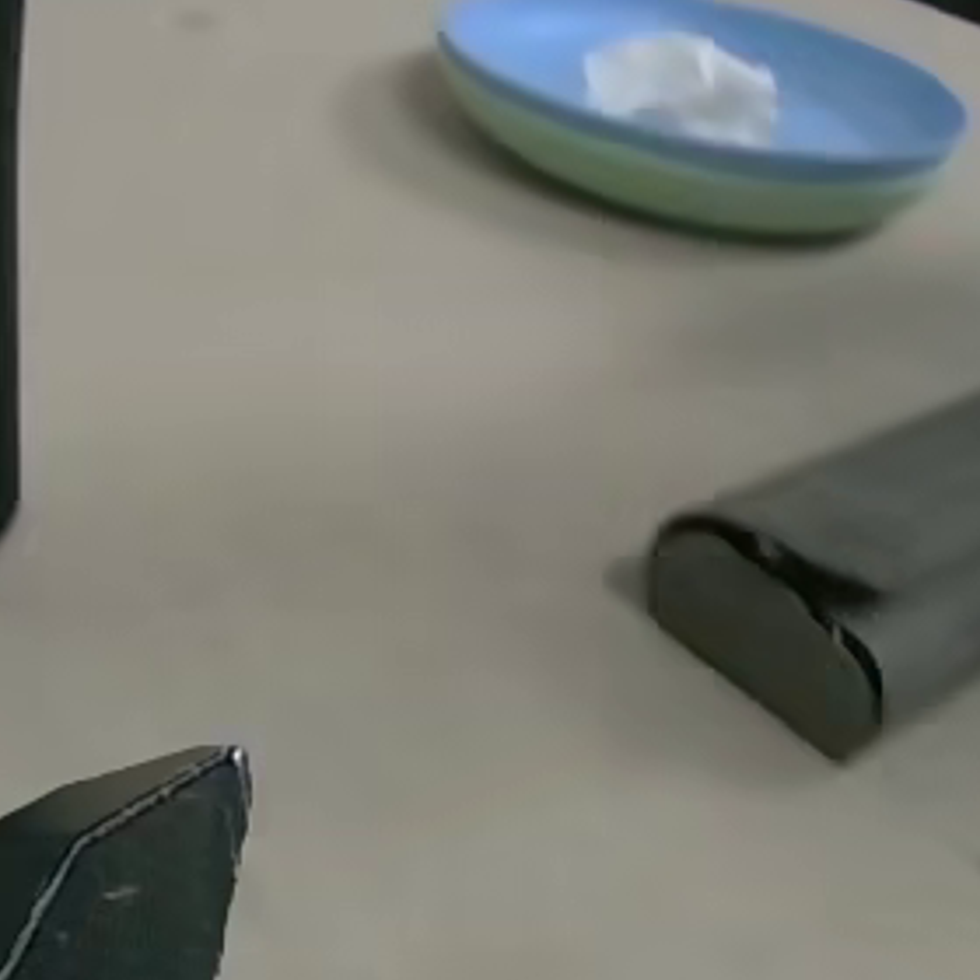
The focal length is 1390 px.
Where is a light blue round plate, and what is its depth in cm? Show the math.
Position in the image: (859, 110)
Endpoints: (446, 16), (956, 144)
Size in the image = √((956 − 446)² + (144 − 16)²) = 526 px
True size ≈ 17.2 cm
Distance = focal length × true size / size in the image = 1390 × 17.2 / 526 = 45.5 cm
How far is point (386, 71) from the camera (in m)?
0.443
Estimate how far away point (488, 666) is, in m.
0.240
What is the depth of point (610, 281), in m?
0.362
